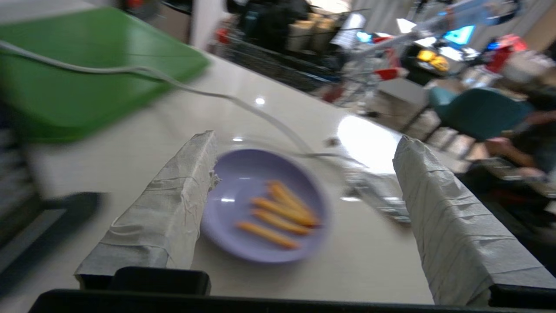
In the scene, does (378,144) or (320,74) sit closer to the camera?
(378,144)

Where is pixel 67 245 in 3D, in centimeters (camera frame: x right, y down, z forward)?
(-22.8, 9.4, 30.0)

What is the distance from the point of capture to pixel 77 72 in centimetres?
45.9

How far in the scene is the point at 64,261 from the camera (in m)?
0.289

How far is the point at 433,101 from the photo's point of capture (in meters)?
1.747

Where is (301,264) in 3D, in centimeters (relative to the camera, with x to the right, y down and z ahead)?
(3.0, 14.3, 37.6)

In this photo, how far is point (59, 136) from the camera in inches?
14.95

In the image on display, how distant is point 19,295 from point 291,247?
0.285 metres

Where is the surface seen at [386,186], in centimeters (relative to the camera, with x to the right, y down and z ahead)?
(20.8, 5.5, 54.3)

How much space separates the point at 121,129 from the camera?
43.5cm

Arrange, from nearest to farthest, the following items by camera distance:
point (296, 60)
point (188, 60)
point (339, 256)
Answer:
point (339, 256) < point (188, 60) < point (296, 60)

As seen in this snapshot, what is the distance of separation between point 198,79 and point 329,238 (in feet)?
1.366

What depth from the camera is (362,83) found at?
106.6cm

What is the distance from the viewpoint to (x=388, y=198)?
20.36 inches

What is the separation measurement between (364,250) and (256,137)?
0.878ft

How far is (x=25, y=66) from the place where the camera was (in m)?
0.428

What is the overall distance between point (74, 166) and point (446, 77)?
2946 mm

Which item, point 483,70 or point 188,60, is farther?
point 483,70

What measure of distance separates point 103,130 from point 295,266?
34.7 cm

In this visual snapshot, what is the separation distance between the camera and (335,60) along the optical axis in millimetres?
1028

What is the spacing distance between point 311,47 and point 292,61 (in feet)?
0.347

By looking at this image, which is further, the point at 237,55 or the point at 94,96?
the point at 237,55

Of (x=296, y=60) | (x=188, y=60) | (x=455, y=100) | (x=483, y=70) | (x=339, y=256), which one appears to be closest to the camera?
(x=339, y=256)
